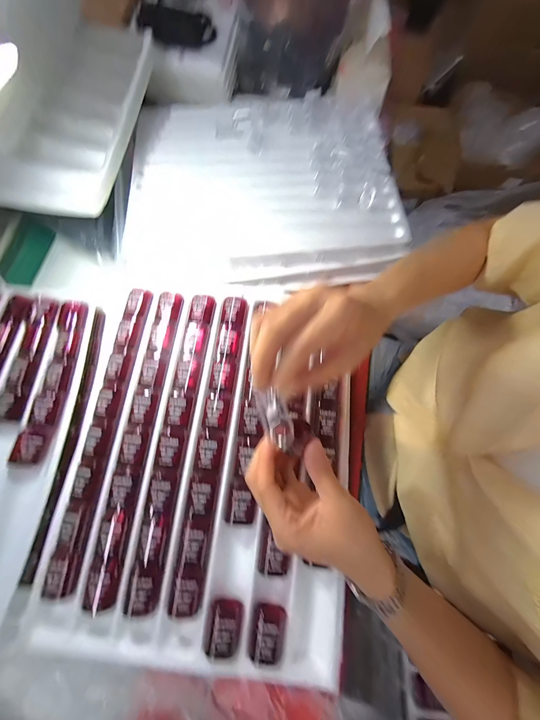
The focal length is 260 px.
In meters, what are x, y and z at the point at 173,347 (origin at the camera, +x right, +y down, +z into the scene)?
(-0.116, -0.015, 0.319)

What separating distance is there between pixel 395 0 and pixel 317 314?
2152 millimetres

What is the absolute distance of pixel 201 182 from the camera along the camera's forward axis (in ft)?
1.315

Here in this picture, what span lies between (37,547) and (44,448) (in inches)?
4.40

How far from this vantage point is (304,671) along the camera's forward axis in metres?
0.248

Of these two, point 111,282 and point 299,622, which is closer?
point 299,622

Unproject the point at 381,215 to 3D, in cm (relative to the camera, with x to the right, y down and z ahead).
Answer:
(16.4, -21.1, 38.6)

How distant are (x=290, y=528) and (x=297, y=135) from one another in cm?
53.3

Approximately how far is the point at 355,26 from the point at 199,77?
0.885 feet

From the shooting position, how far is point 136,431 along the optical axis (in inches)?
11.55

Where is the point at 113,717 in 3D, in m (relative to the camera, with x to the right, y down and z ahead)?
(-0.150, 0.341, 0.253)

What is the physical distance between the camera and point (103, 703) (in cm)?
25.7

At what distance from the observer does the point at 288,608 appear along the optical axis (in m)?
0.264

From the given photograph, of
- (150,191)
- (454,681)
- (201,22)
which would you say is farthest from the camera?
(201,22)

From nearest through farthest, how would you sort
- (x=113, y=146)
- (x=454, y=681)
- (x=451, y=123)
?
(x=454, y=681) < (x=113, y=146) < (x=451, y=123)

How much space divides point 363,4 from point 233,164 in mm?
323

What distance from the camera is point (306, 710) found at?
11.06 inches

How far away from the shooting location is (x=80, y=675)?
0.866ft

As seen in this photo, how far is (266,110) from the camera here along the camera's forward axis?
44.0 cm

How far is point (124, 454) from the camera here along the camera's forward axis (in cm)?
28.6

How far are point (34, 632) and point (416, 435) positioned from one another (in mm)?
432

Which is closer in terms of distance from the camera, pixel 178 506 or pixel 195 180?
pixel 178 506
